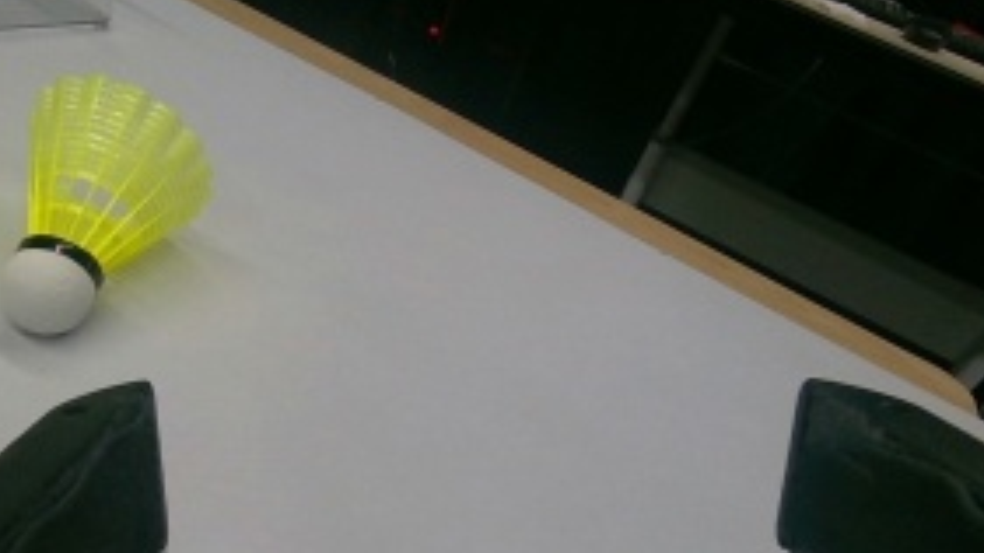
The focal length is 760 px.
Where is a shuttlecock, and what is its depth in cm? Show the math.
Position in the image: (120, 166)
Opposite edges: (96, 295), (133, 84)
Span in pixels = √((133 − 96)² + (295 − 84)²) = 214 px
Actual span ≈ 7.2 cm
Depth = focal length × actual span ÷ span in pixels = 760 × 7.2 ÷ 214 = 25.6 cm
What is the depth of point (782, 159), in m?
1.587
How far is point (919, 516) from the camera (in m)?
0.072
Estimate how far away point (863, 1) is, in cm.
123.2
